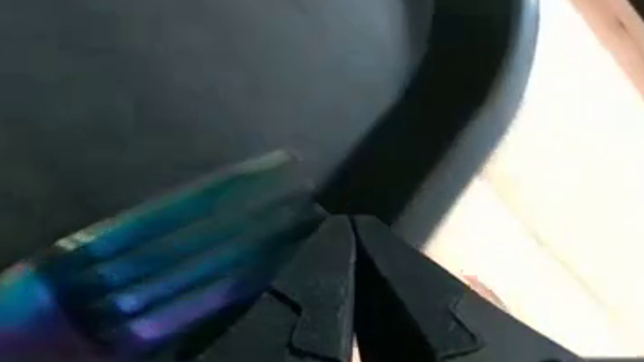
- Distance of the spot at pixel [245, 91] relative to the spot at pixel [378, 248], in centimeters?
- 6.0 cm.
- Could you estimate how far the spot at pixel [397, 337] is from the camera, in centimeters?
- 7.6 cm.
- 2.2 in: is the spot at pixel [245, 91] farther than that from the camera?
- Yes.
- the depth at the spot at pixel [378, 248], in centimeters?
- 9.0 cm.
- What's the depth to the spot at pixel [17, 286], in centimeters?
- 10.4 cm.
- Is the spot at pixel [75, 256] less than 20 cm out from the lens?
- Yes.
